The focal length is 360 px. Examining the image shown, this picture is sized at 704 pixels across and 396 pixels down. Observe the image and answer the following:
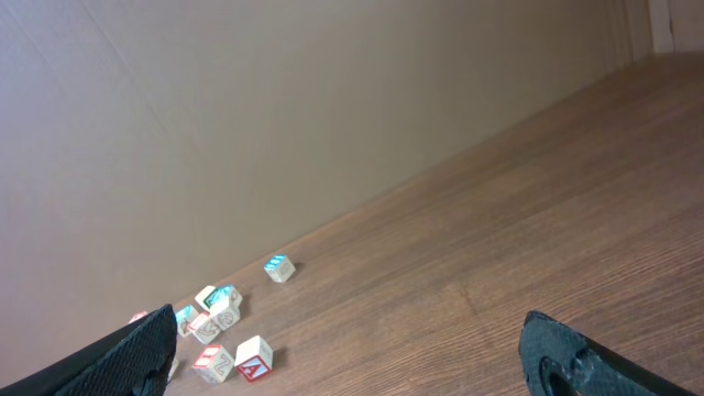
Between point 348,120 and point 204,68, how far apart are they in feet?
0.768

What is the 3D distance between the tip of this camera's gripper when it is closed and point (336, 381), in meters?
0.275

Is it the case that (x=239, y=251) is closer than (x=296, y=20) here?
No

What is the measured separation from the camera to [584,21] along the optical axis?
1.837 feet

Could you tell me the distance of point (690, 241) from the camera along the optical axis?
278 millimetres

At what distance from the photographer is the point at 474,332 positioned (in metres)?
0.304

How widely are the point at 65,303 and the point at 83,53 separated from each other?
461mm

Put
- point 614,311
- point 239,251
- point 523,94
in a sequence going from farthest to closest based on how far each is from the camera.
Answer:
point 239,251
point 523,94
point 614,311

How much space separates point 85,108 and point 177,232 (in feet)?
0.793

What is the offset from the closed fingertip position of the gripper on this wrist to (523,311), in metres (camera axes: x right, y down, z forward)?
(0.147, 0.062, 0.203)

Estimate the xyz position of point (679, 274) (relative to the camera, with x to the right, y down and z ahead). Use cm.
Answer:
(24.4, 5.7, 26.1)

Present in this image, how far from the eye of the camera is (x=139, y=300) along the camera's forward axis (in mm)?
680

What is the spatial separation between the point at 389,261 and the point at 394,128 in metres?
0.246

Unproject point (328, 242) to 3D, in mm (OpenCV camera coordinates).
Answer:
(-33, 74, 580)

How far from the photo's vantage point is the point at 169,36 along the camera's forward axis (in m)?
0.520

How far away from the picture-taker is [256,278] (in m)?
0.594

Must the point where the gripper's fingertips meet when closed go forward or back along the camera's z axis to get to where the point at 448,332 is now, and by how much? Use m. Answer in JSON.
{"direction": "forward", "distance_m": 0.222}

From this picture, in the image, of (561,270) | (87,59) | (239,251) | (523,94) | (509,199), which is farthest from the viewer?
(239,251)

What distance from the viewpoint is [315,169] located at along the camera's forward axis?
61.3cm

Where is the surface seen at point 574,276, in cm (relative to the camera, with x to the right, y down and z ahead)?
(19.4, 6.8, 30.2)

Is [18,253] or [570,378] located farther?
[18,253]

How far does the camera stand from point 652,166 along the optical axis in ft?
1.204

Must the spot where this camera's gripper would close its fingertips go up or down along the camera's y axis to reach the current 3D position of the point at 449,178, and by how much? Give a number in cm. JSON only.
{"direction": "up", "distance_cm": 6.4}

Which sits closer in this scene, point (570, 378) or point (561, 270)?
point (570, 378)

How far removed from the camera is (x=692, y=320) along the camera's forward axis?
23.2cm

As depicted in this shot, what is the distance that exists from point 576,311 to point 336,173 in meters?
0.418

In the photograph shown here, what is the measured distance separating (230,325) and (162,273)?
24.0 centimetres
